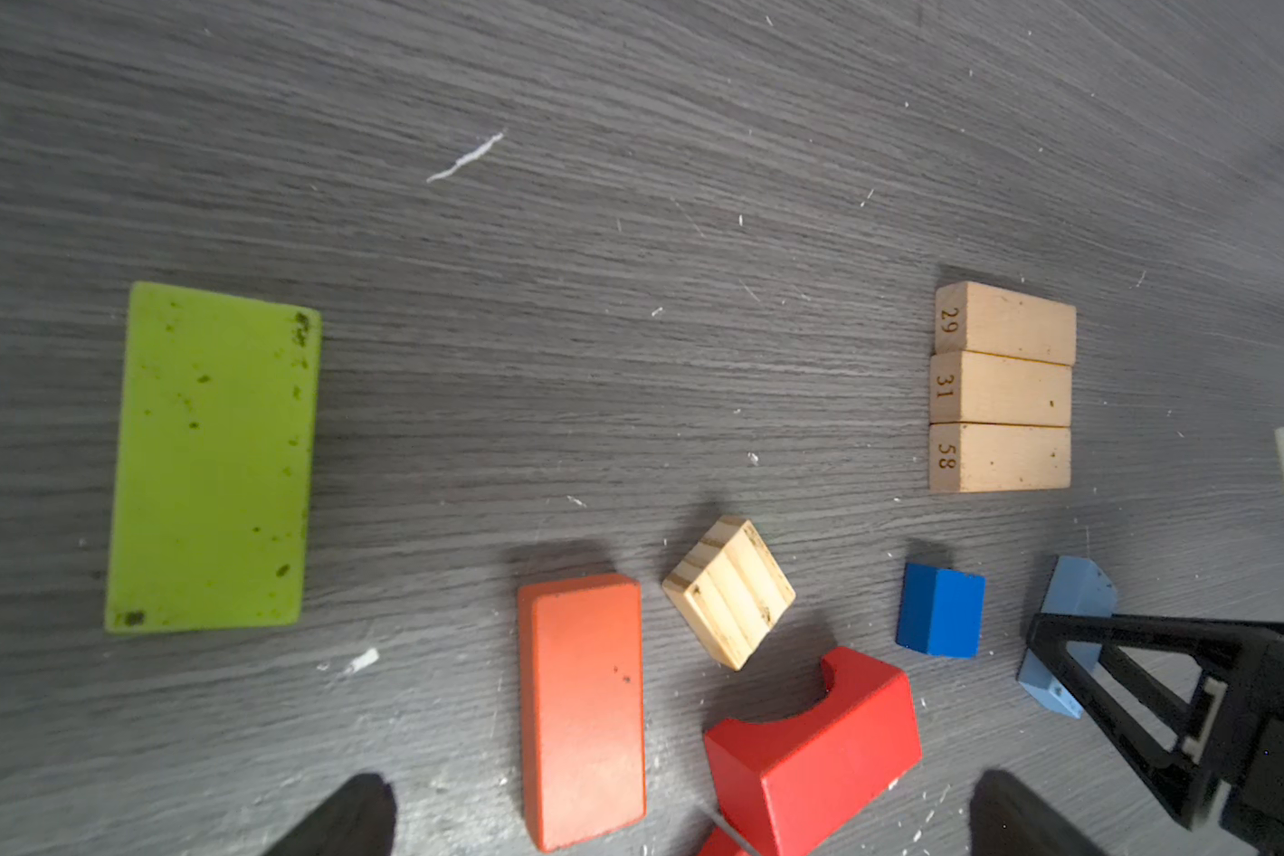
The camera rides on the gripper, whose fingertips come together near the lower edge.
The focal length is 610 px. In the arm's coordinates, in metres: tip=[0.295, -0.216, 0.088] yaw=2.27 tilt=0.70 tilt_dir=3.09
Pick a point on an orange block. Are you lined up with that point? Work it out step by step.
Orange block: at (583, 697)
Where the gripper would land if lowered straight down: (542, 696)
Offset right in the image: about 0.010 m
Offset up in the image: about -0.002 m
Image right, in the arm's axes = (cos(yaw), sin(yaw)) = (cos(2.27), sin(2.27)) = (-0.644, 0.765)
Image up, in the arm's axes = (-sin(yaw), cos(yaw)) = (-0.765, -0.644)
Move = offset right * image right + offset up * image up = 0.010 * (-0.644, 0.765) + (-0.002) * (-0.765, -0.644) = (-0.005, 0.009) m
Goal = tip + move = (0.295, -0.216) + (-0.005, 0.009) = (0.290, -0.207) m
Length of the move = sqrt((-0.005)^2 + 0.009^2) = 0.010 m
Lined up (within 0.02 m)? 0.010 < 0.02, so yes
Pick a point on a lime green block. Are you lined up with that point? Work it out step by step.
Lime green block: at (209, 530)
Where the gripper would land if lowered straight down: (542, 696)
Offset right in the image: about -0.065 m
Offset up in the image: about 0.040 m
Image right, in the arm's axes = (cos(yaw), sin(yaw)) = (cos(2.27), sin(2.27)) = (-0.644, 0.765)
Image up, in the arm's axes = (-sin(yaw), cos(yaw)) = (-0.765, -0.644)
Move = offset right * image right + offset up * image up = -0.065 * (-0.644, 0.765) + 0.040 * (-0.765, -0.644) = (0.011, -0.075) m
Goal = tip + move = (0.295, -0.216) + (0.011, -0.075) = (0.306, -0.291) m
Length of the move = sqrt(0.011^2 + (-0.075)^2) = 0.076 m
Lined up (within 0.02 m)? 0.076 >= 0.02, so no
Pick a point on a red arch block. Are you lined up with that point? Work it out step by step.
Red arch block: at (800, 772)
Where the gripper would land if lowered straight down: (542, 696)
Offset right in the image: about 0.069 m
Offset up in the image: about -0.027 m
Image right, in the arm's axes = (cos(yaw), sin(yaw)) = (cos(2.27), sin(2.27)) = (-0.644, 0.765)
Image up, in the arm's axes = (-sin(yaw), cos(yaw)) = (-0.765, -0.644)
Move = offset right * image right + offset up * image up = 0.069 * (-0.644, 0.765) + (-0.027) * (-0.765, -0.644) = (-0.024, 0.070) m
Goal = tip + move = (0.295, -0.216) + (-0.024, 0.070) = (0.271, -0.146) m
Length of the move = sqrt((-0.024)^2 + 0.070^2) = 0.074 m
Lined up (within 0.02 m)? 0.074 >= 0.02, so no
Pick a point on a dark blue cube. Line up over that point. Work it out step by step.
Dark blue cube: at (945, 594)
Where the gripper would land if lowered straight down: (542, 696)
Offset right in the image: about 0.150 m
Offset up in the image: about 0.009 m
Image right, in the arm's axes = (cos(yaw), sin(yaw)) = (cos(2.27), sin(2.27)) = (-0.644, 0.765)
Image up, in the arm's axes = (-sin(yaw), cos(yaw)) = (-0.765, -0.644)
Move = offset right * image right + offset up * image up = 0.150 * (-0.644, 0.765) + 0.009 * (-0.765, -0.644) = (-0.103, 0.109) m
Goal = tip + move = (0.295, -0.216) + (-0.103, 0.109) = (0.192, -0.107) m
Length of the move = sqrt((-0.103)^2 + 0.109^2) = 0.150 m
Lined up already (within 0.02 m)? 0.150 >= 0.02, so no
